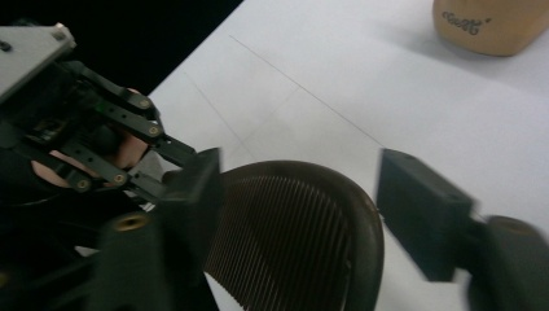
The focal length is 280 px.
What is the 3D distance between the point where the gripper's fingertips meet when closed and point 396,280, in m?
0.13

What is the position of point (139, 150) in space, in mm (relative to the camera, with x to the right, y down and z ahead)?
(-116, -4, 242)

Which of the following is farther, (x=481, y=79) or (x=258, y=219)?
(x=481, y=79)

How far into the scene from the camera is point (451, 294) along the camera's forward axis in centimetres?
17.2

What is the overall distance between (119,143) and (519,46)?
1.046 ft

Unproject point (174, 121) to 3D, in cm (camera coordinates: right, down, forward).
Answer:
(-14.8, -5.0, 41.8)

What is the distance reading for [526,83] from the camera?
20.3 centimetres

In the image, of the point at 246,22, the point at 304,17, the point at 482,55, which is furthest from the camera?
the point at 246,22

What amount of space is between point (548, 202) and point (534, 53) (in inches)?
4.55

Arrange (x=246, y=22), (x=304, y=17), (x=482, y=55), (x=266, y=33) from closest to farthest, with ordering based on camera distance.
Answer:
1. (x=482, y=55)
2. (x=304, y=17)
3. (x=266, y=33)
4. (x=246, y=22)

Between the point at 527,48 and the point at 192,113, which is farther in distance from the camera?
the point at 192,113

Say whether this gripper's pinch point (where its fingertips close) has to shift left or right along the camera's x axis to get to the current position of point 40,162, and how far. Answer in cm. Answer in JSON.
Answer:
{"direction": "left", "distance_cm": 15.7}

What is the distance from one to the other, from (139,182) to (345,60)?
0.24 metres

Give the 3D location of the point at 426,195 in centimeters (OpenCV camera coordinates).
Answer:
(3.9, 1.0, 7.2)

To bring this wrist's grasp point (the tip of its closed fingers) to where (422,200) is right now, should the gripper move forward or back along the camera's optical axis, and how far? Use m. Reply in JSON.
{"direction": "back", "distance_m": 0.039}

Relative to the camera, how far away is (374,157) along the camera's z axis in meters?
0.24

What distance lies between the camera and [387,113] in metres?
0.25

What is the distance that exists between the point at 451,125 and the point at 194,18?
955 mm

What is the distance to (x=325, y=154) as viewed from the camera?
262mm

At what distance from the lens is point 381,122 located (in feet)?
0.81

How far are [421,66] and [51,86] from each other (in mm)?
287

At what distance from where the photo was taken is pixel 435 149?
0.703ft

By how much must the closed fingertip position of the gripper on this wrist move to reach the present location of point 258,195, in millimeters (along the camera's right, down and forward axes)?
(-15, 9, 1)

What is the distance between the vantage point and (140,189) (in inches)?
6.98

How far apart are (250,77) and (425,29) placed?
206mm

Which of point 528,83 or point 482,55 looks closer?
point 528,83

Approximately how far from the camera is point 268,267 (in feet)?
0.33
